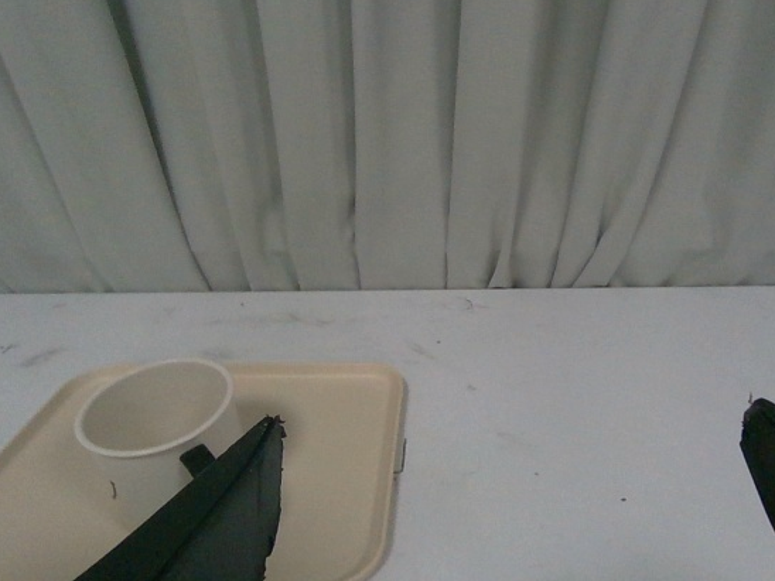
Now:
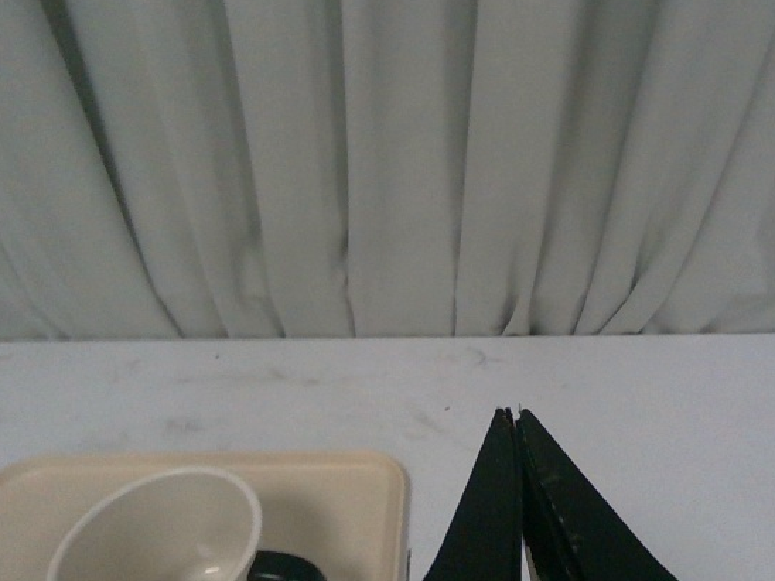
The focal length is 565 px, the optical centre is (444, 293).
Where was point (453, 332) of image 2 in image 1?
[445, 285]
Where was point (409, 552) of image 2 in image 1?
[405, 439]
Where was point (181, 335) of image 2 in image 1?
[210, 288]
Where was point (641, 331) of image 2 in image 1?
[608, 284]
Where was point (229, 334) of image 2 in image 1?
[251, 287]
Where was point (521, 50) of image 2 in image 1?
[496, 38]
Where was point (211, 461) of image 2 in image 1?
[242, 379]
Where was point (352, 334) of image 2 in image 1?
[358, 286]
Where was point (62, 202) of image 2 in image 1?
[117, 168]
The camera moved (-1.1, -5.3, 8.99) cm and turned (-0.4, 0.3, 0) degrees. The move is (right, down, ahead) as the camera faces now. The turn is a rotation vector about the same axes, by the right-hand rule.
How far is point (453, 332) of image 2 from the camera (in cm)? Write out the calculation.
Same point in image 1: (445, 285)
Lens distortion: small
With the camera's turn undone = (445, 285) rotated by (0.4, -0.3, 0) degrees = (442, 281)
Disparity in y = 281 - 332 = -51 px
Pixels from centre = 281 - 293 = -12 px
Depth = (focal length · move down - pixels from centre · move ahead) / disparity = (565 · (-5.3) - (-12) · 8.99) / (-51) = (-2994.5 - (-107.88)) / (-51) = -2886.62 / (-51) = 56.6 cm
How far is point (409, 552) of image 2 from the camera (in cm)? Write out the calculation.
Same point in image 1: (405, 439)
Lens distortion: small
With the camera's turn undone = (405, 439) rotated by (0.4, -0.3, 0) degrees = (402, 435)
Disparity in y = 435 - 552 = -117 px
Pixels from centre = 435 - 293 = 142 px
Depth = (focal length · move down - pixels from centre · move ahead) / disparity = (565 · (-5.3) - 142 · 8.99) / (-117) = (-2994.5 - 1276.58) / (-117) = -4271.08 / (-117) = 36.5 cm
